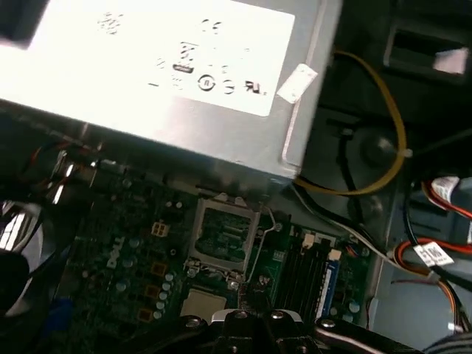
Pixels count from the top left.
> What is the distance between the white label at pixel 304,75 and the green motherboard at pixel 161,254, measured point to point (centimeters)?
18.6cm
